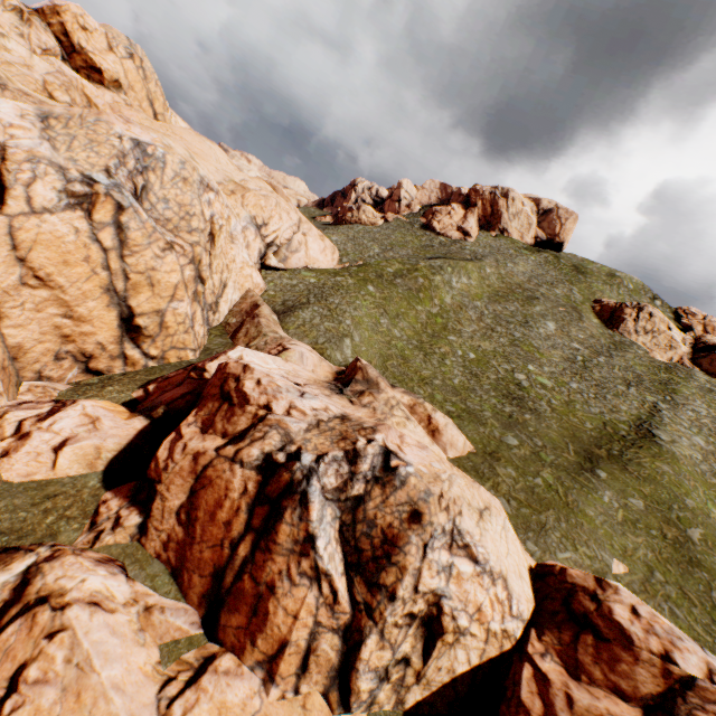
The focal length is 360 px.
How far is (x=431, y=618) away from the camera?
12156mm

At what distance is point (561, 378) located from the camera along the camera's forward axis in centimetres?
4109

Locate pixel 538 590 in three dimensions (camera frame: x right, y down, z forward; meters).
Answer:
(7.29, 9.37, 14.45)

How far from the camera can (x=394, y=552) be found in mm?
12570

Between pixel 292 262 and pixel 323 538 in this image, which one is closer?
pixel 323 538

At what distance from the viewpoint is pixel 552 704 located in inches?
420

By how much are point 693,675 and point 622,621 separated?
6.43 ft

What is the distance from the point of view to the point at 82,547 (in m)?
13.9

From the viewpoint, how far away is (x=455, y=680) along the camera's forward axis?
40.1ft

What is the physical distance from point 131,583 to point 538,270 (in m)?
78.7

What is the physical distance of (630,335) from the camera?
5638cm

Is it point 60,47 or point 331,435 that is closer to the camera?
point 331,435

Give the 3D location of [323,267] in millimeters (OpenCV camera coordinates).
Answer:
(-4810, -12696, 50469)

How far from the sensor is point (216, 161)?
39.6 metres

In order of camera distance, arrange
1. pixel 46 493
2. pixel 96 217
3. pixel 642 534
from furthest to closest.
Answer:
pixel 642 534, pixel 96 217, pixel 46 493

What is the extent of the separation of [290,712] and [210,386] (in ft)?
43.9

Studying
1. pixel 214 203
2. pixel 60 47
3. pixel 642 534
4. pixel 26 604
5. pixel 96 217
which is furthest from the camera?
pixel 60 47

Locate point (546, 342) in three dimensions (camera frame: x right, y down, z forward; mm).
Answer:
(25719, -2061, 48844)

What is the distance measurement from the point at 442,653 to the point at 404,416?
14.7 meters

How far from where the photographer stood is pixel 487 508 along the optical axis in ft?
50.0

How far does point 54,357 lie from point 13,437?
19.2ft

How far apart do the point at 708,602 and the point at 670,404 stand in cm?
2721

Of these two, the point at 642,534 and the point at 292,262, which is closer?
the point at 642,534
